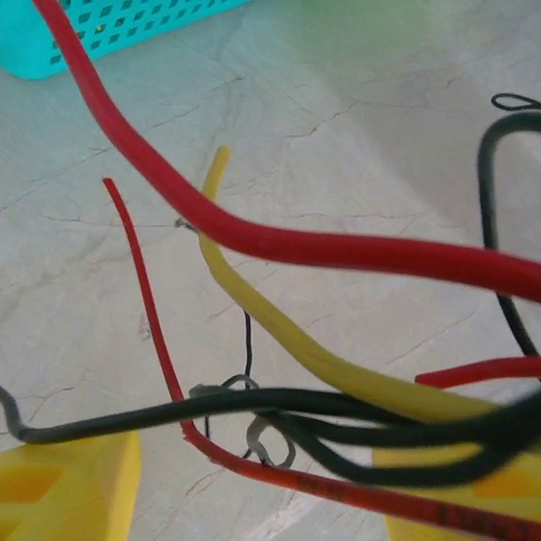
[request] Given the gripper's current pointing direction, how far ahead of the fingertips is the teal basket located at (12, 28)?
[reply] 5.2 in
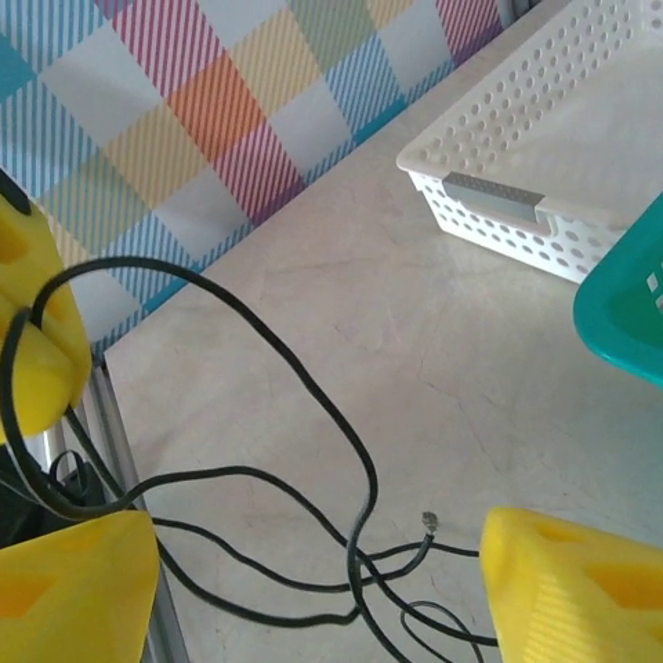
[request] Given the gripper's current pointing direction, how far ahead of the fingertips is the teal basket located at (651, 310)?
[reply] 6.1 in
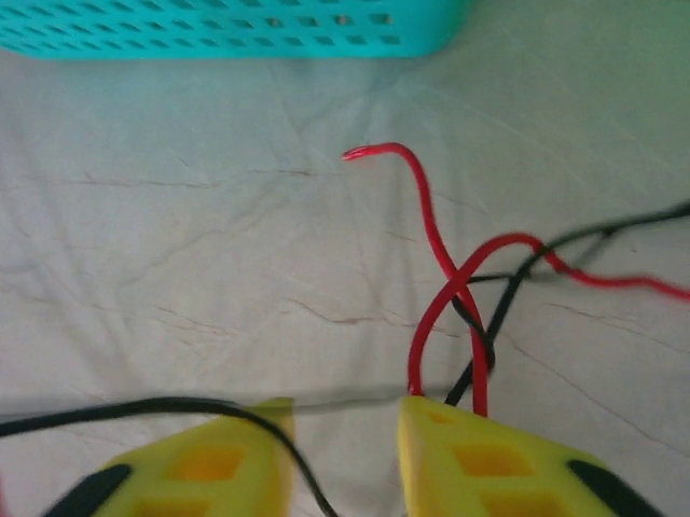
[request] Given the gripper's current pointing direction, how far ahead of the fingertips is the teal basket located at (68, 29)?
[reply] 3.7 in
